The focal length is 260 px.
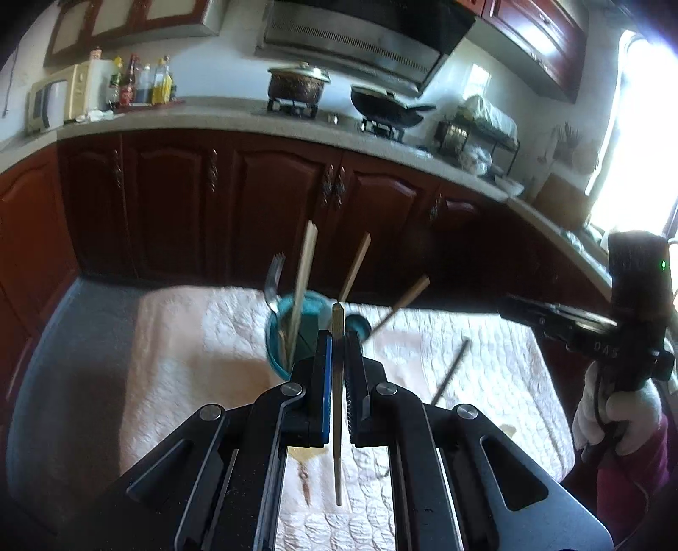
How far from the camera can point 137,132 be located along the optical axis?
0.586 metres

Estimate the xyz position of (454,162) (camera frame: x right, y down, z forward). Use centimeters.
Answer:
(55.0, -53.2, 103.8)

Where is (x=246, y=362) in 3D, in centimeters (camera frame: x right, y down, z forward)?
(-13.2, 12.7, 36.1)

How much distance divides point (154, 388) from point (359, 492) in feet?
1.031

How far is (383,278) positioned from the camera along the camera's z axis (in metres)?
1.187

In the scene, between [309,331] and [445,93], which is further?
[445,93]

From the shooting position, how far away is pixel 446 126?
1225mm

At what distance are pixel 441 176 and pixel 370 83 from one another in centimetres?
67.7

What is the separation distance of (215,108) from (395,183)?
74.3cm

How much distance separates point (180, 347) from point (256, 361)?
0.390 ft

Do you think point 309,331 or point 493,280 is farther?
point 493,280

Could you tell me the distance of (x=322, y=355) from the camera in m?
0.099

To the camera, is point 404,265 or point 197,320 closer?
point 197,320

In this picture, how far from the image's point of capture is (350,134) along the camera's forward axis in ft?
2.483

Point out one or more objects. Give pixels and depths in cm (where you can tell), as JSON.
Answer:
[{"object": "teal-lined cup", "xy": [281, 339], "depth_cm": 30.7}, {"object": "single chopstick", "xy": [337, 403]}, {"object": "grey floor", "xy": [55, 381]}, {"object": "quilted white cloth", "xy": [487, 373], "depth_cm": 47.6}]

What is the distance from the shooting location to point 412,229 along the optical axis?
1.039m

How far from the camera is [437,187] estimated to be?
3.048 ft

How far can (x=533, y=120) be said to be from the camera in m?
1.168
